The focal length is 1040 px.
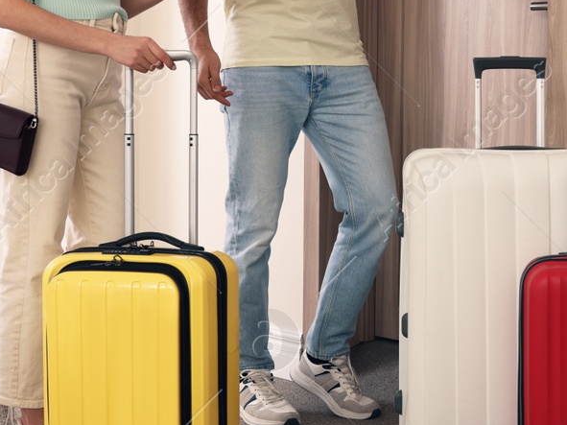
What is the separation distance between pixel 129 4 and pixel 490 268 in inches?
42.2

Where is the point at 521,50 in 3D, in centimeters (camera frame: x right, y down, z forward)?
(62, -42, 264)

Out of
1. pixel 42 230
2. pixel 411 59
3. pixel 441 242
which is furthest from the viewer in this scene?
pixel 411 59

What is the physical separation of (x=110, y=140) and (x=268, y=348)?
32.6 inches

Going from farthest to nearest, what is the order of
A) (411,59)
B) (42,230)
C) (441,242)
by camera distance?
(411,59)
(42,230)
(441,242)

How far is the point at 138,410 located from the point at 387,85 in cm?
143

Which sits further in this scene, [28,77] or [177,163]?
[177,163]

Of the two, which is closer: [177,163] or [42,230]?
[42,230]

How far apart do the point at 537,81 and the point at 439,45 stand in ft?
2.54

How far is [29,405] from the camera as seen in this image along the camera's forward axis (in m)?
2.24

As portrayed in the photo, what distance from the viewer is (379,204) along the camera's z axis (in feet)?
8.20

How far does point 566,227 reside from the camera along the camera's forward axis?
72.7 inches

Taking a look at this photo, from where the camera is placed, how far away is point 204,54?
2.48 m

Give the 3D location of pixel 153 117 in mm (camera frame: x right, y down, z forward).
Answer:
(-422, -318, 3546)

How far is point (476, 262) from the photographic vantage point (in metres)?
1.84

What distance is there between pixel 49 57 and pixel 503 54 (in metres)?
1.17

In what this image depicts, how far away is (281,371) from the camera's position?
3108mm

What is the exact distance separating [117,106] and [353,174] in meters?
0.58

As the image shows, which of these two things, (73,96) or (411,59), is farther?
(411,59)

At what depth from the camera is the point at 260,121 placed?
2485mm

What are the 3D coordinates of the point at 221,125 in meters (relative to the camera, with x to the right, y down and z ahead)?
(-0.18, -0.27, 3.25)

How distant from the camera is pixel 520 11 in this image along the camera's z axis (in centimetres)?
263

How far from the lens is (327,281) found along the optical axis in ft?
8.63
